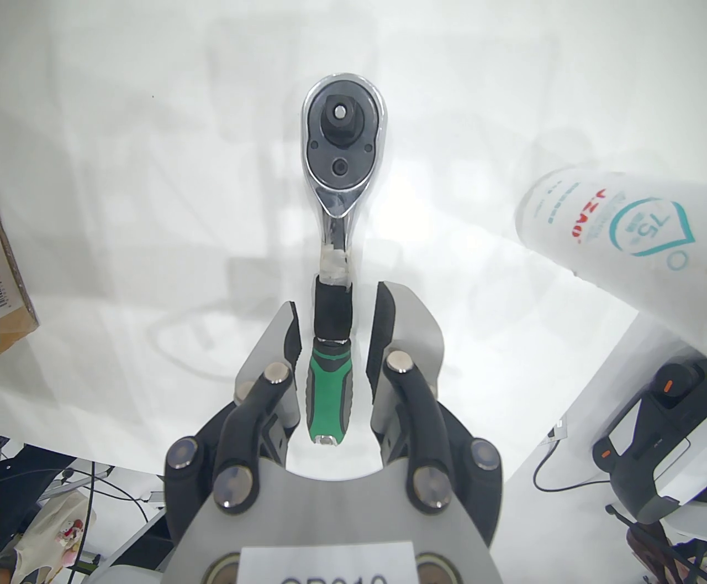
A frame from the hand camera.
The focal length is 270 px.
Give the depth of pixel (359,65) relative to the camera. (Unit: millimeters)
103 millimeters
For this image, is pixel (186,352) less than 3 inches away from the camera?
no
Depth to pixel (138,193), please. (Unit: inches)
5.2 inches
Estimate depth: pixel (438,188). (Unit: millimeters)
124 millimeters
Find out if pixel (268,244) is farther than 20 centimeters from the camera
no
